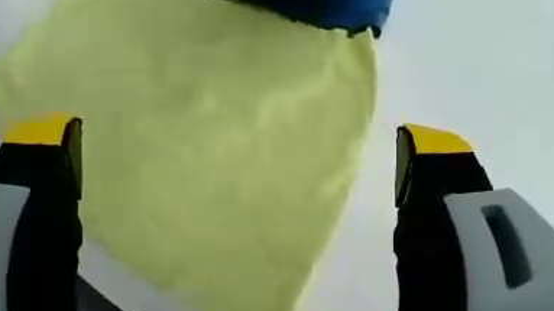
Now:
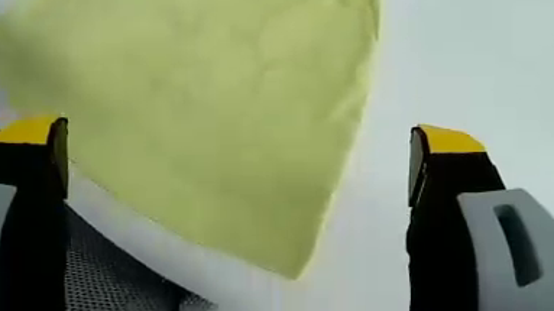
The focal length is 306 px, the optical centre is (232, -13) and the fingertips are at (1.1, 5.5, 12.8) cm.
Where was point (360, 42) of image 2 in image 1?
[354, 120]
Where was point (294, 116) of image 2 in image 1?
[283, 191]
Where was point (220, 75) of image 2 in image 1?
[211, 144]
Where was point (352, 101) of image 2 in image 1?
[341, 179]
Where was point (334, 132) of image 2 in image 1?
[322, 208]
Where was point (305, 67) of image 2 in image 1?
[297, 143]
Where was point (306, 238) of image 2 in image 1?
[288, 303]
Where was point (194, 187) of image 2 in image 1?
[186, 250]
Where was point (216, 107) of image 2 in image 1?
[206, 176]
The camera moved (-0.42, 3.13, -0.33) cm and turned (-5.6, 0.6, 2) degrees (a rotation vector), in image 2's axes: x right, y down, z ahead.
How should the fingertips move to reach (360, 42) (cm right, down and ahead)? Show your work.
Match in image 1: (354, 120)
Lens distortion: too large to triangulate
Depth by eye ~ 19.9 cm
Right of the camera ~ 9.0 cm
Down from the camera ~ 3.9 cm
From the fingertips = (right, down, depth) - fingertips = (9.0, 3.9, 19.9) - (1.1, 5.5, 12.8) = (7.9, -1.6, 7.1) cm
Between the fingers? no
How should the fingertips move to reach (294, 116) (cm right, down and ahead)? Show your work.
Match in image 1: (283, 191)
Lens distortion: too large to triangulate
Depth by eye ~ 17.4 cm
Right of the camera ~ 3.8 cm
Down from the camera ~ 7.9 cm
From the fingertips = (right, down, depth) - fingertips = (3.8, 7.9, 17.4) - (1.1, 5.5, 12.8) = (2.7, 2.4, 4.6) cm
Between the fingers? no
